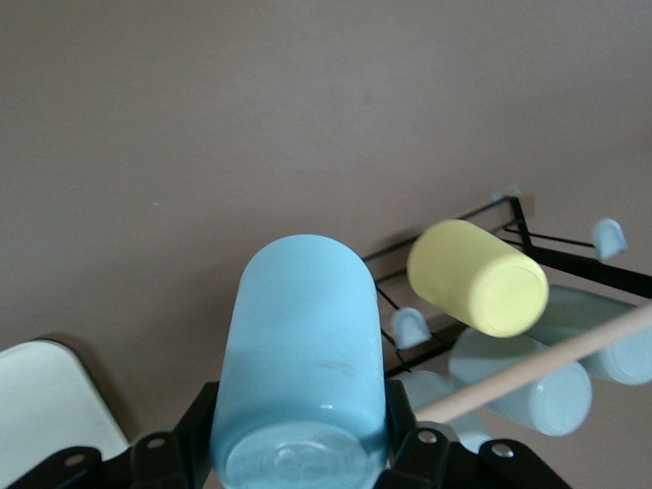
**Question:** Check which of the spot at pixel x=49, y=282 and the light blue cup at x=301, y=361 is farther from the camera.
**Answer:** spot at pixel x=49, y=282

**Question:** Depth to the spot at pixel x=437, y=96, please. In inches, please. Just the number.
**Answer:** 15.0

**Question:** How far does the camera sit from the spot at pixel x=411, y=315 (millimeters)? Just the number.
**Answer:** 292

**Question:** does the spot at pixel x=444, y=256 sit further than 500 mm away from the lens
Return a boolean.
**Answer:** False

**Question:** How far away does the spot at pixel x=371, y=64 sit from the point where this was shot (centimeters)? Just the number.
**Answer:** 36.7

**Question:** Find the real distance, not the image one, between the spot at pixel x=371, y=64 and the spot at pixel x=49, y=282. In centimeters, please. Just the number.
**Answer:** 35.4

